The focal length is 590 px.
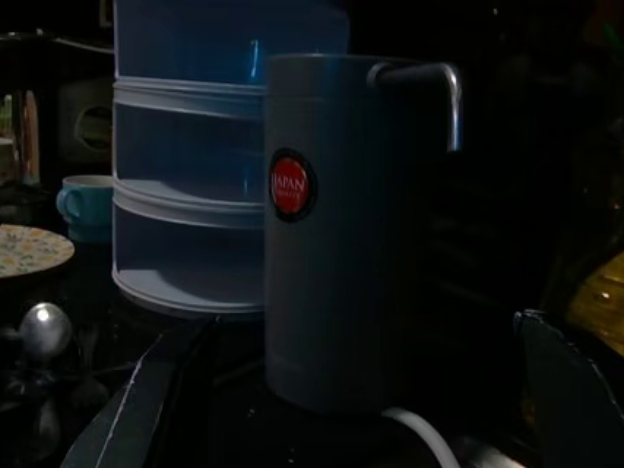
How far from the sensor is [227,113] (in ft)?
1.681

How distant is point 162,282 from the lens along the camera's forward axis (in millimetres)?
551

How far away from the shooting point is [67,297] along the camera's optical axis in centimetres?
56.5

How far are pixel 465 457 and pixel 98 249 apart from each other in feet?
1.557

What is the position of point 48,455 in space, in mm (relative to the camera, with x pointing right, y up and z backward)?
(-152, -127, -342)

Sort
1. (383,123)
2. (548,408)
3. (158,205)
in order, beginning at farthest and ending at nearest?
(158,205) → (383,123) → (548,408)

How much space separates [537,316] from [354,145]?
269 mm

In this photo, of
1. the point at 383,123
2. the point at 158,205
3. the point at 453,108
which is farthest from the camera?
the point at 158,205

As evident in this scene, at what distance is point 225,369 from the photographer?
459mm

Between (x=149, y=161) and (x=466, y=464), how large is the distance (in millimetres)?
366

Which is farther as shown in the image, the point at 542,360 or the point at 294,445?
the point at 294,445

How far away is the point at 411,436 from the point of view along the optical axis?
402 millimetres

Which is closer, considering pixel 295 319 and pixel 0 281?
pixel 295 319

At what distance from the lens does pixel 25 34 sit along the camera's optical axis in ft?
2.553

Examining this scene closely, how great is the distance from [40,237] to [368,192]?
0.470 m

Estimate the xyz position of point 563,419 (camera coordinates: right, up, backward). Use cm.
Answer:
(3.9, -2.9, -9.1)

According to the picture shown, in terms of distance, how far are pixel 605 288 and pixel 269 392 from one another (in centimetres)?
24.3

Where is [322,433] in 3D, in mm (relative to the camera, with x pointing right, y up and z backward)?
(7, -132, -392)

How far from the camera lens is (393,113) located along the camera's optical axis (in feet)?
1.172

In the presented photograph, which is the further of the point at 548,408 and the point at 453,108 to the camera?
the point at 453,108

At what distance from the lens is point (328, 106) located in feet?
1.195

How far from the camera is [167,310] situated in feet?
1.796

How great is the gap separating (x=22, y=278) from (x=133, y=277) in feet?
0.394
